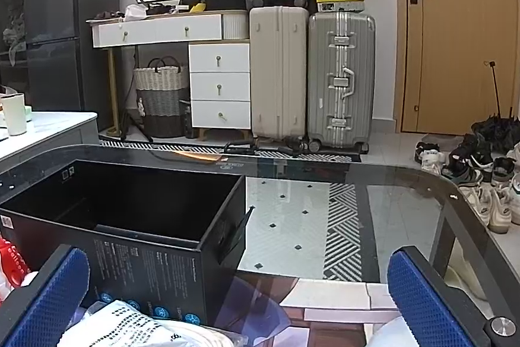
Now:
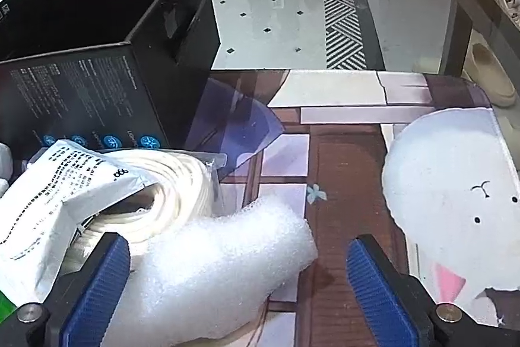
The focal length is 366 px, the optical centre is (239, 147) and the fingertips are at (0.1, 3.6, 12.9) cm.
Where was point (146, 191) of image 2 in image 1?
out of view
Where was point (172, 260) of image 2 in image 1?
out of view
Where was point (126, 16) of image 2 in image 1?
[185, 218]
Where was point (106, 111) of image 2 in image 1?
[166, 291]
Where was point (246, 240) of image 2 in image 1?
out of view
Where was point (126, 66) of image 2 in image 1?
[193, 265]
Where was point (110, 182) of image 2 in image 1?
[167, 341]
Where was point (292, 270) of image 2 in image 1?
out of view
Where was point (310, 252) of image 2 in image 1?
out of view
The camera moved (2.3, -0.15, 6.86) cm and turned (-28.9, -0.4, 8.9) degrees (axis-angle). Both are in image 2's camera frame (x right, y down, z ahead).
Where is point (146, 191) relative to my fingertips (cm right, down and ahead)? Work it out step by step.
In image 1: out of view, so can't triangulate
Estimated depth ≈ 15.3 cm
Right of the camera = (x - centre x) × depth / focal length = (146 - 239) × 15.3 / 366 = -3.9 cm
Down from the camera = (y - centre y) × depth / focal length = (191 - 147) × 15.3 / 366 = 1.8 cm
From the fingertips = (right, down, depth) - fingertips = (-3.9, 1.8, 15.3) - (0.1, 3.6, 12.9) = (-4.0, -1.8, 2.4) cm
Between the fingers? no
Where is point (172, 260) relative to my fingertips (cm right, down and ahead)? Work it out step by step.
In image 1: out of view, so can't triangulate
Estimated depth ≈ 11.0 cm
Right of the camera = (x - centre x) × depth / focal length = (172 - 239) × 11.0 / 366 = -2.0 cm
Down from the camera = (y - centre y) × depth / focal length = (260 - 147) × 11.0 / 366 = 3.4 cm
From the fingertips = (right, down, depth) - fingertips = (-2.0, 3.4, 11.0) - (0.1, 3.6, 12.9) = (-2.1, -0.2, -1.9) cm
Between the fingers? maybe
